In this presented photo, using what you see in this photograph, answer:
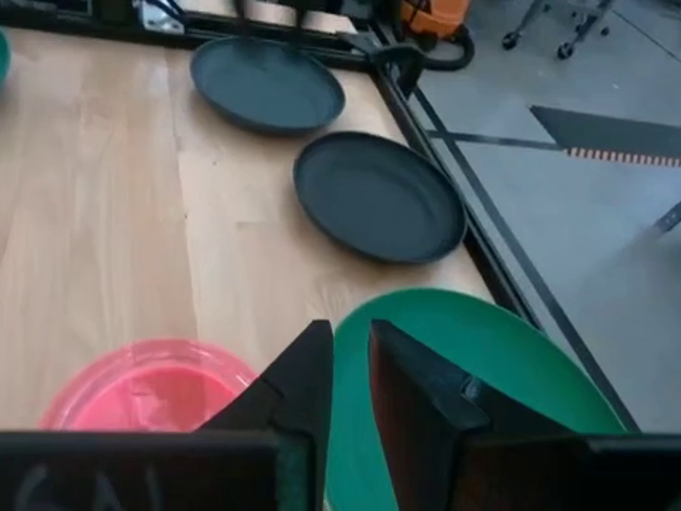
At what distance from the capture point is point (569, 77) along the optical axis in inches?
139.16

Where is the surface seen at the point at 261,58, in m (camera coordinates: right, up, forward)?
(-0.107, 0.264, 0.609)

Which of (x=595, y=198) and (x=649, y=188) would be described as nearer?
(x=595, y=198)

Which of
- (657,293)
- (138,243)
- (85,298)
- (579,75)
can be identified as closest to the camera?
(85,298)

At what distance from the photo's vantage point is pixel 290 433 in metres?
0.056

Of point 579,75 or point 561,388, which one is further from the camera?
point 579,75

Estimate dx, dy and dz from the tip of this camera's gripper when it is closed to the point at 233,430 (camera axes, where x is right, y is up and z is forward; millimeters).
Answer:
(-15, -3, -53)

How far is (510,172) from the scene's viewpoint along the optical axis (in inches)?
94.97

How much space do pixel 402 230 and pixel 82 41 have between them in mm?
445

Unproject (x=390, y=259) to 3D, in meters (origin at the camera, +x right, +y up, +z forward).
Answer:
(0.046, -0.003, 0.439)

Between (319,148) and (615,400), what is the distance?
1.640m

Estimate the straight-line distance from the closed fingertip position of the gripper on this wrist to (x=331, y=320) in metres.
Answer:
0.288

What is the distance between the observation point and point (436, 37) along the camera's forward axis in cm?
319.9

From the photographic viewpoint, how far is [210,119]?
514mm

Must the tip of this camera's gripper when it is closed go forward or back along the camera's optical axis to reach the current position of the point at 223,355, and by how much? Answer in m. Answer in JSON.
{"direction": "forward", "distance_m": 0.227}

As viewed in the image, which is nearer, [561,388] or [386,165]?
[561,388]

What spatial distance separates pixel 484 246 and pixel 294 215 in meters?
0.208

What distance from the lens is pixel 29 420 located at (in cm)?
26.9

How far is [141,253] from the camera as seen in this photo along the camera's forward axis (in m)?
0.373

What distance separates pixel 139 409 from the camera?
293 millimetres

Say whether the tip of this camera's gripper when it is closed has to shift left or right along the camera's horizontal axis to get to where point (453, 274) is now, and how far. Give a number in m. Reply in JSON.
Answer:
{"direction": "right", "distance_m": 0.113}

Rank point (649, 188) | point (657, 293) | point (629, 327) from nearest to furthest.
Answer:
1. point (629, 327)
2. point (657, 293)
3. point (649, 188)

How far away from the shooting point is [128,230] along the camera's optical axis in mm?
383

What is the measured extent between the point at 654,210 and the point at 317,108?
268.8 centimetres

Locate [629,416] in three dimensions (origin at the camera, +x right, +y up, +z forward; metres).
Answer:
(0.989, -0.555, 1.647)

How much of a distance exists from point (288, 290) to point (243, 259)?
0.050m

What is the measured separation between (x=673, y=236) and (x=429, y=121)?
4.592 feet
